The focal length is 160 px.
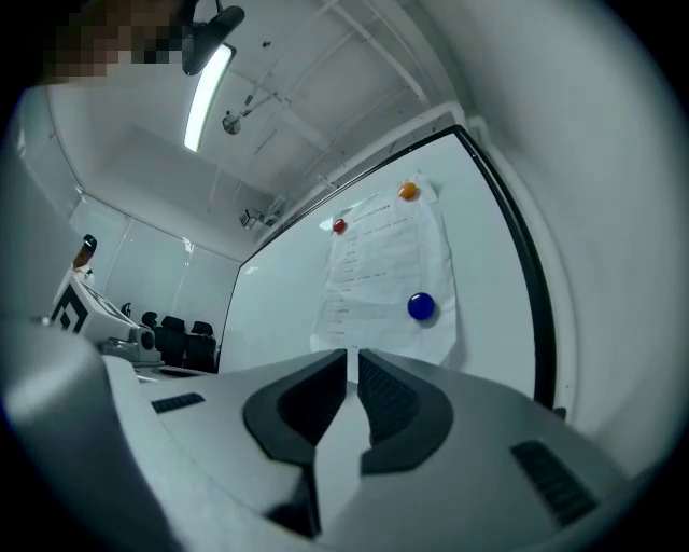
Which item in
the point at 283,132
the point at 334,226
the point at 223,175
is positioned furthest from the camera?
the point at 223,175

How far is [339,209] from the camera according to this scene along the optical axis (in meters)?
0.347

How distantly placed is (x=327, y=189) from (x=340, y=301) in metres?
1.748

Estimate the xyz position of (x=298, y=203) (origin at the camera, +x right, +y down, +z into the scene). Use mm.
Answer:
(-640, -891, 1941)

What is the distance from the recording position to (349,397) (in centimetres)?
18.4

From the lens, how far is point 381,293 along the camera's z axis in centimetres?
20.4

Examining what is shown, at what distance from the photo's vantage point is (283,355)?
308mm

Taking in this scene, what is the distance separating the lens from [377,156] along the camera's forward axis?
1358mm

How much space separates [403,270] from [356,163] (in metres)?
1.536

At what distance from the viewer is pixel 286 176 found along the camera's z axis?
241.6 cm

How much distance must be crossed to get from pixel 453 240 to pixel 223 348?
1063mm

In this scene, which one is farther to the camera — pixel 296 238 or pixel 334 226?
pixel 296 238

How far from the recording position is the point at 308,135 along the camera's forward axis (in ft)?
5.477

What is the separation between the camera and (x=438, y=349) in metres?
0.134

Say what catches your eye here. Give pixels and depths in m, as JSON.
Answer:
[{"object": "blue magnet", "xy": [421, 308], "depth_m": 0.156}]

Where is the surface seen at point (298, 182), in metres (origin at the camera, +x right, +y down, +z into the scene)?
(-0.848, -1.529, 2.492)

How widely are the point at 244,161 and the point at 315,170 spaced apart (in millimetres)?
1278

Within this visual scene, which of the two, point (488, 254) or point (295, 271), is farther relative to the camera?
point (295, 271)
